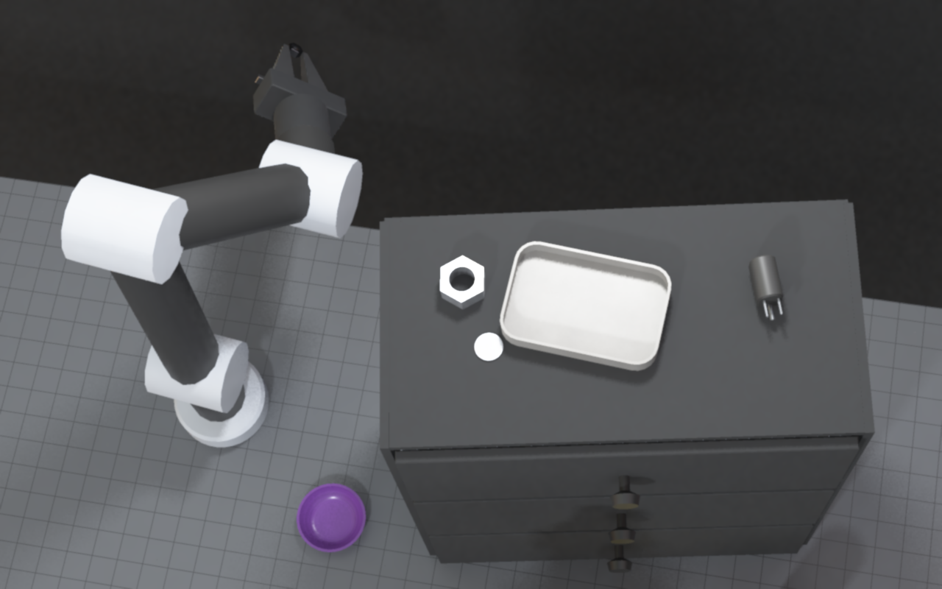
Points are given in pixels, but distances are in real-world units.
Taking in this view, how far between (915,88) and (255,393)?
0.865 m

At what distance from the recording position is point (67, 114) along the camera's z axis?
261.4 centimetres

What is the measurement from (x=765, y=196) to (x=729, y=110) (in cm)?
27.0

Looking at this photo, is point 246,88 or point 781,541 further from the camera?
point 246,88

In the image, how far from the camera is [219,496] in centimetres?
205.0

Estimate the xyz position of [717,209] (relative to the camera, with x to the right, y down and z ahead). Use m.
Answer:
(0.226, -0.078, 1.584)

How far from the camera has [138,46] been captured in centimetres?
233.8

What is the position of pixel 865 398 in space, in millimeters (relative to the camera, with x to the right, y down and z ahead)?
(345, 91, 1516)

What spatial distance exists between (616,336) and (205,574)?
70.8 cm

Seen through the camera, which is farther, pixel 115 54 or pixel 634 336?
pixel 115 54

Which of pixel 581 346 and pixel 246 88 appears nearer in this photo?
pixel 581 346

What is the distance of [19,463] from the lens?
2080 mm

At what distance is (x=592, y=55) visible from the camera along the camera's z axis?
6.991ft

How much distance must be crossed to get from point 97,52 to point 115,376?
0.517 metres

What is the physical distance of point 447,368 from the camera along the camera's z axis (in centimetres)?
155.1

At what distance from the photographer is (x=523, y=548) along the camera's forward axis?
1.916 m

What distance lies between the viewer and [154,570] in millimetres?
2026
